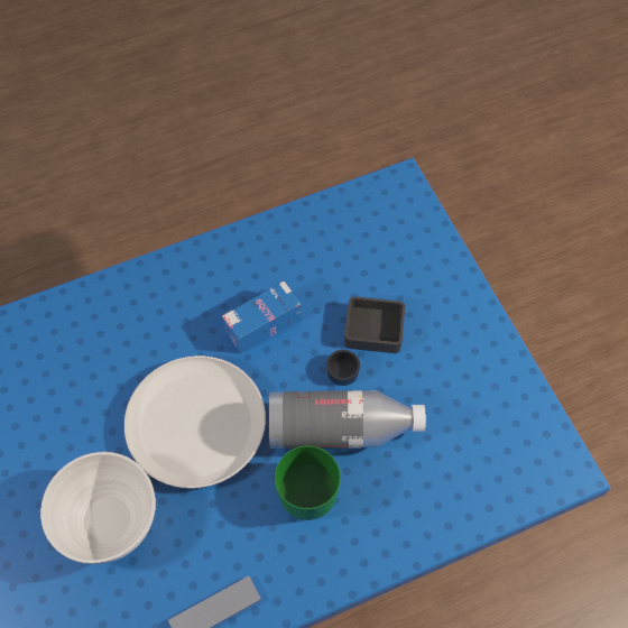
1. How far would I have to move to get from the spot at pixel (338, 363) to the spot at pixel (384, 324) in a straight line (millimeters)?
76
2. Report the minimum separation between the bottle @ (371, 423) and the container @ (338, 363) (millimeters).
23
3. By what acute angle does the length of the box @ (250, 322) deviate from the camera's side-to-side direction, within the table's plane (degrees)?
33
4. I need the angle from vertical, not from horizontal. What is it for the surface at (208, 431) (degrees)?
90
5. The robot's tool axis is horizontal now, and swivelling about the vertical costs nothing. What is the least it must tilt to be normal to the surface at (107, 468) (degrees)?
30
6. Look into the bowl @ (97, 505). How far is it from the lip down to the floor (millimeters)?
50
